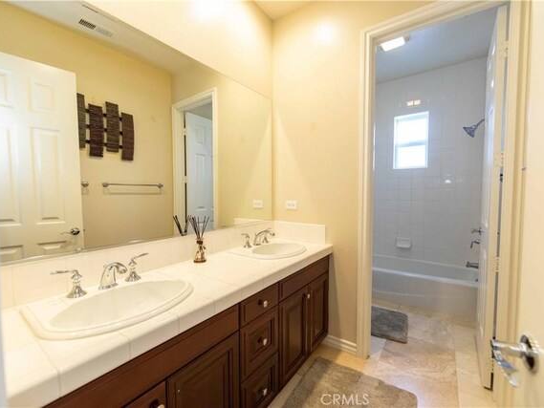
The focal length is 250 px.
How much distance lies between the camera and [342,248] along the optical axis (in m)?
1.96

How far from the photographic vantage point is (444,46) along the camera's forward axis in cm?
260

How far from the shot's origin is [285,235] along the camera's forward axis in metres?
2.25

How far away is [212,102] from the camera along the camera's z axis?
1786mm

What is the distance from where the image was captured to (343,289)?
1.98m

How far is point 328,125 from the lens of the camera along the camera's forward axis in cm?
199

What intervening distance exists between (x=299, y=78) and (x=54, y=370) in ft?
7.42

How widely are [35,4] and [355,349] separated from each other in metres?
2.67

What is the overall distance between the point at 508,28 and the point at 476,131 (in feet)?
5.92

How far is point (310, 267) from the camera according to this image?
1760 millimetres

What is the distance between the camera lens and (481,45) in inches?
101

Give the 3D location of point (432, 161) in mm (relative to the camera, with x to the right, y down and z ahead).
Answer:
(2044, -547, 3164)

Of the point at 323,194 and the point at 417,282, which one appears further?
the point at 417,282

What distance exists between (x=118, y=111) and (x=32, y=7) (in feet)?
1.49

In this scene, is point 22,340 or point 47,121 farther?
point 47,121

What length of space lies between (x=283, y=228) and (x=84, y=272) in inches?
58.9

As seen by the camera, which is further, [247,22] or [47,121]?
[247,22]

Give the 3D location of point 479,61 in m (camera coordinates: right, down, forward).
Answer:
(2.36, -1.62, 2.83)

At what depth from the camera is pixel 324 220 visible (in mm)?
2040

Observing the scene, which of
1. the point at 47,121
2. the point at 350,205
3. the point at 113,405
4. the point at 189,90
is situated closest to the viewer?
the point at 113,405

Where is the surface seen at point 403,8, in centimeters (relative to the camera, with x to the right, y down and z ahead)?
(87, -129, 164)

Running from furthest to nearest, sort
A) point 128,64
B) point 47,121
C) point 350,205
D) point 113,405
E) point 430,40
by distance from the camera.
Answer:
point 430,40 > point 350,205 > point 128,64 > point 47,121 > point 113,405

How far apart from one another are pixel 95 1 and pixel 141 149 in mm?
679
